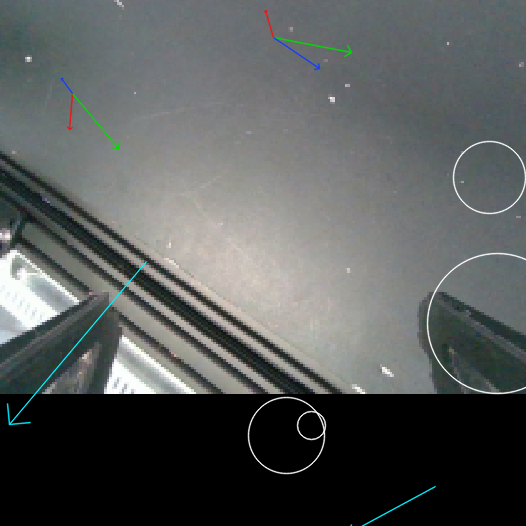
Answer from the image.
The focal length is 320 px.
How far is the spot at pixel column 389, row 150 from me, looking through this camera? About 29 centimetres from the camera.
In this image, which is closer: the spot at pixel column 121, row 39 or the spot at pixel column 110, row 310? The nearer one is the spot at pixel column 110, row 310.
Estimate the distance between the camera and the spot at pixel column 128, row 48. 35 centimetres.
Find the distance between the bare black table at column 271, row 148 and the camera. Approximately 31 centimetres.
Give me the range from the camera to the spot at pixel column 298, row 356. Estimated at 31 centimetres.
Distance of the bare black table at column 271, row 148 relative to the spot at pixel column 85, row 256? I get 25 centimetres.
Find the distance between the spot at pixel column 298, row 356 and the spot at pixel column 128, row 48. About 37 centimetres apart.
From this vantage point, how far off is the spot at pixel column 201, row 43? Its depth is about 33 centimetres.
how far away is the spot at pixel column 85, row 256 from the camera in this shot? Depth: 37 centimetres.
